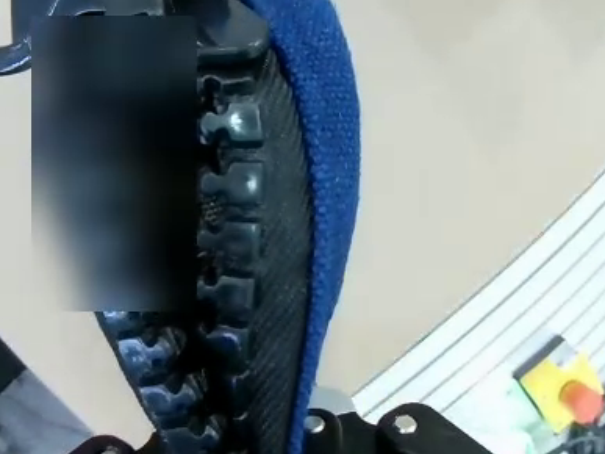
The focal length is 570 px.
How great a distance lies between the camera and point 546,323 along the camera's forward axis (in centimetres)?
61.0

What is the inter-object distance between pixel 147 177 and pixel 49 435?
4.806 feet

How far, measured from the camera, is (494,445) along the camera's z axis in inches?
24.52

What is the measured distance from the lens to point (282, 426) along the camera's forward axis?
0.089 meters

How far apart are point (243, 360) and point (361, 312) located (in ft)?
1.176

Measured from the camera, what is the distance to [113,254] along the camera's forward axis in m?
0.075

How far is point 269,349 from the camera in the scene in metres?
0.085

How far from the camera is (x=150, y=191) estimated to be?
0.246 ft

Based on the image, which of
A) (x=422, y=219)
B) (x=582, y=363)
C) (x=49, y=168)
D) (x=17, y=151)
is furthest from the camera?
(x=582, y=363)

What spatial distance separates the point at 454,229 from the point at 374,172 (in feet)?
0.260

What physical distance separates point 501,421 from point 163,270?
641 mm

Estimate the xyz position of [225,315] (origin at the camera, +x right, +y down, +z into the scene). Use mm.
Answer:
(-11, 13, 80)

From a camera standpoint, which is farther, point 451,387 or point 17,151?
point 451,387

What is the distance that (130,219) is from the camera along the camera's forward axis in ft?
0.246

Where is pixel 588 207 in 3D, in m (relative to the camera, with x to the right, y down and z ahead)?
(0.329, -0.019, 0.594)

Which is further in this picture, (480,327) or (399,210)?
(480,327)

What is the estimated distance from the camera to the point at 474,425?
618 millimetres

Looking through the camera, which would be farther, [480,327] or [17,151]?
[480,327]

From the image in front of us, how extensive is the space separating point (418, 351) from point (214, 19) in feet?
1.821

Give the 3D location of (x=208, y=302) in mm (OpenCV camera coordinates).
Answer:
(-13, 11, 79)

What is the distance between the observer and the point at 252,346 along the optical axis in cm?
8.3

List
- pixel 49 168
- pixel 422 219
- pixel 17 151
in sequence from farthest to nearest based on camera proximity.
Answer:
pixel 422 219 > pixel 17 151 > pixel 49 168

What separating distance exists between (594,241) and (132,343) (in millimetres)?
640
